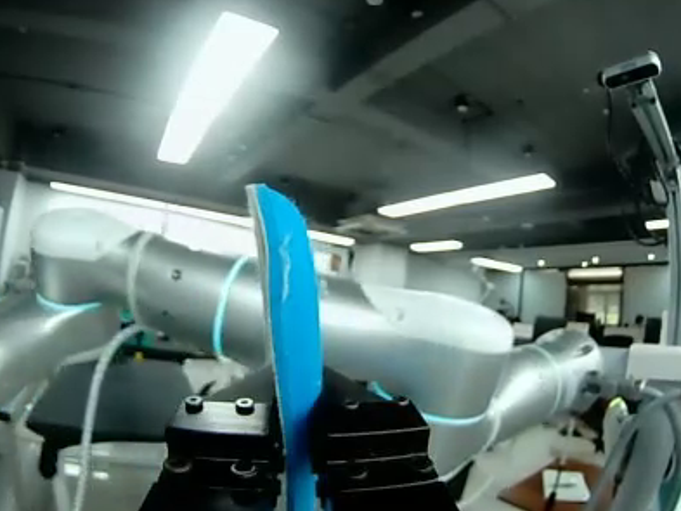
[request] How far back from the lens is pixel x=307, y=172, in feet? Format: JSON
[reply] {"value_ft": 18.9}
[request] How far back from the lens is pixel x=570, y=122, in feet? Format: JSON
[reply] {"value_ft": 11.3}
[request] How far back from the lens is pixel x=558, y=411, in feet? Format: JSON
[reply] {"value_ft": 1.4}
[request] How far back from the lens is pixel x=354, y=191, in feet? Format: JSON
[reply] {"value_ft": 21.2}
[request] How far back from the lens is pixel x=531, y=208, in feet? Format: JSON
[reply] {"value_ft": 18.8}
